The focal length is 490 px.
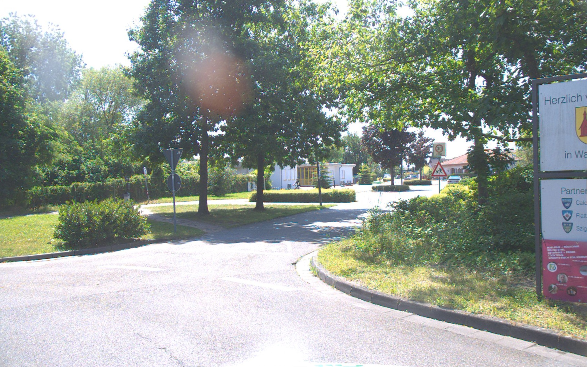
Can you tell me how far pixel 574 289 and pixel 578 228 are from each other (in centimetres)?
69

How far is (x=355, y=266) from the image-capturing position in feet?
27.8

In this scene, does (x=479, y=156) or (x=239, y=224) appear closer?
(x=479, y=156)

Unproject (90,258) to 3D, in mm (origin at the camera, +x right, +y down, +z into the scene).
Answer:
(-4643, 1667, 11025)

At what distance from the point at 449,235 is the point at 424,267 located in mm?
1479

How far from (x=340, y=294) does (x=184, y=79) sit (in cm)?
1462

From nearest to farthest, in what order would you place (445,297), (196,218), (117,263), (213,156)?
1. (445,297)
2. (117,263)
3. (196,218)
4. (213,156)

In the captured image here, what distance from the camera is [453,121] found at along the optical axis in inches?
468

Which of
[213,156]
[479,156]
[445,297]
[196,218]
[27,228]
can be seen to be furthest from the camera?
[213,156]

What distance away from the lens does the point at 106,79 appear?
139ft

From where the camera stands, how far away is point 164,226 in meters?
18.5

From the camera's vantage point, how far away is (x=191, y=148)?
2139cm

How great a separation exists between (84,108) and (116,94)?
342 cm

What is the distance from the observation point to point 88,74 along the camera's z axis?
139ft

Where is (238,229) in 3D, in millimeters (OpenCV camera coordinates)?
(-2141, 1668, 17608)

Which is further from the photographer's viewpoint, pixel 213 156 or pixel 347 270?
pixel 213 156

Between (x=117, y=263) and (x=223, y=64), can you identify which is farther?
(x=223, y=64)

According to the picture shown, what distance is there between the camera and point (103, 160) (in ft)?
123

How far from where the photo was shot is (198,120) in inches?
840

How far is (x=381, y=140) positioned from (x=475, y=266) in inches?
1765

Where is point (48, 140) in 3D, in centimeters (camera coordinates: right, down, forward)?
(-1356, -205, 2676)

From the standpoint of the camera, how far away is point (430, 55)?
10.6 metres

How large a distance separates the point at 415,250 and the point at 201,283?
159 inches
